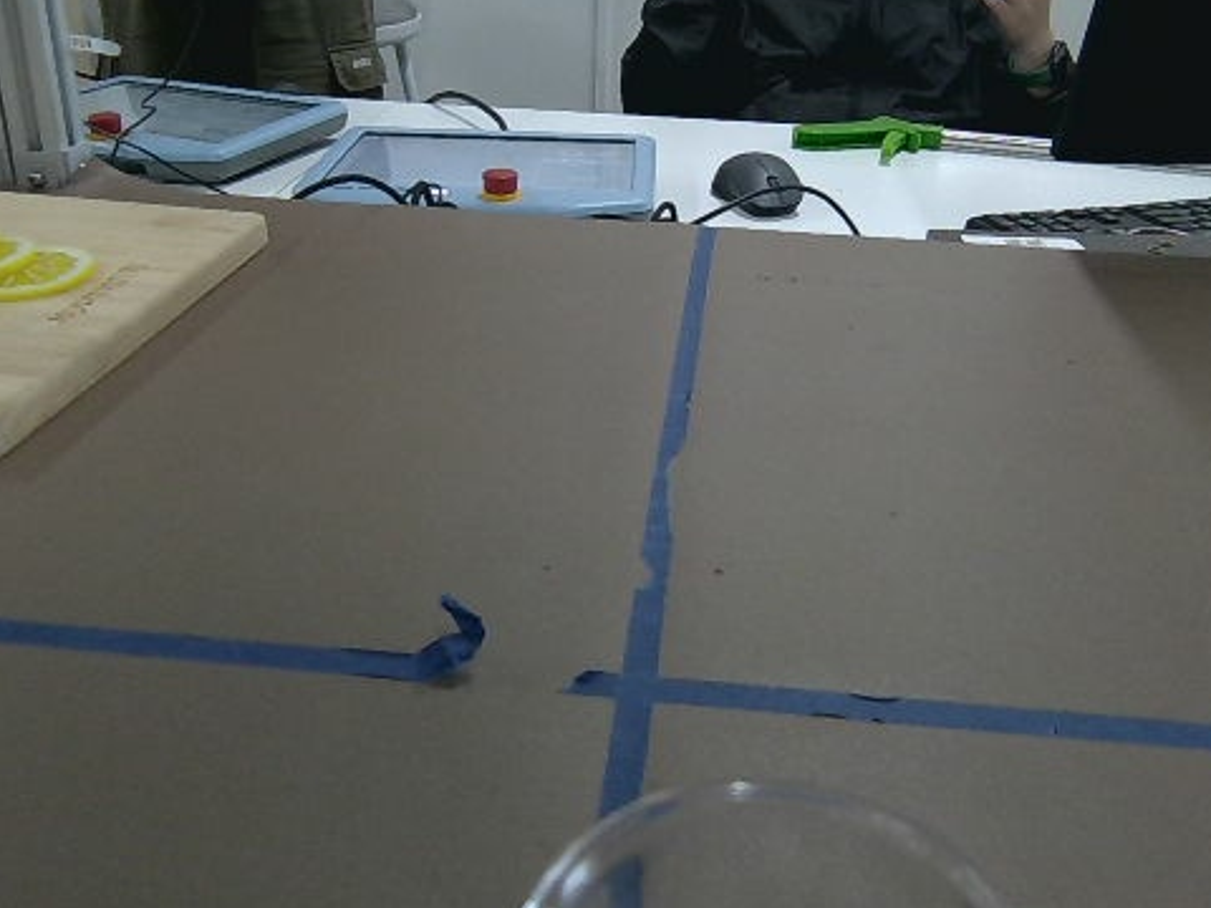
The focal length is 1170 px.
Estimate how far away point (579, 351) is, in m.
0.525
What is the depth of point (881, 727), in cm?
31.6
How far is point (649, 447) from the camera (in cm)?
45.0
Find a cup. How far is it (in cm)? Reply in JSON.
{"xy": [730, 876], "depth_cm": 27.0}
